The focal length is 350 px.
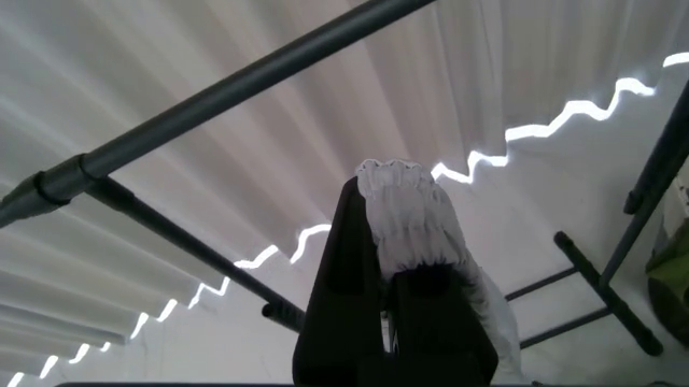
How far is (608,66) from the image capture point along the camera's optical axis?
1.253 metres

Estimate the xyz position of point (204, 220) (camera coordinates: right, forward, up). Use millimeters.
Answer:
(-530, 1313, -99)

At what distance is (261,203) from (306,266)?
358 millimetres

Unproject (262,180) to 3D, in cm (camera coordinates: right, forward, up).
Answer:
(-29.5, 125.4, 5.3)

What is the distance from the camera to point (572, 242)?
1151 mm

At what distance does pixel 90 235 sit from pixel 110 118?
513 millimetres

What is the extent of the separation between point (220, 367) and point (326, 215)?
2.447ft

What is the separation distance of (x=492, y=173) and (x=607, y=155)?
40.3 centimetres

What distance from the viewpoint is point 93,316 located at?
59.10 inches

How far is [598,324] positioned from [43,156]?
1.676 meters

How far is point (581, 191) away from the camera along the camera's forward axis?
4.122 feet

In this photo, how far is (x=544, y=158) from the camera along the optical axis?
1380 mm

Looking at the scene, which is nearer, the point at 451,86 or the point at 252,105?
the point at 252,105

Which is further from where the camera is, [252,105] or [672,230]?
[252,105]

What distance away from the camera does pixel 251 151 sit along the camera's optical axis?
3.751ft

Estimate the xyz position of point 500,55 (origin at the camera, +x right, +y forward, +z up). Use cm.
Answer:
(49.2, 109.9, 44.2)

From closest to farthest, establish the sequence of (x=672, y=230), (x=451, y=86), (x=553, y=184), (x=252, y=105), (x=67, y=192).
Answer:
(x=67, y=192) → (x=672, y=230) → (x=252, y=105) → (x=451, y=86) → (x=553, y=184)

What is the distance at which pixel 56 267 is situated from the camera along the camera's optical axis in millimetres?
1260

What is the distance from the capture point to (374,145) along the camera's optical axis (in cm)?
127.6

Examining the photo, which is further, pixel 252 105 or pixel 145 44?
pixel 252 105

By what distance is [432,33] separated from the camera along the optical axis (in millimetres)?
998

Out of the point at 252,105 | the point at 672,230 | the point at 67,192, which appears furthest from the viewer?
the point at 252,105

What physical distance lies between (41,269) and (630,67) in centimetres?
230.2
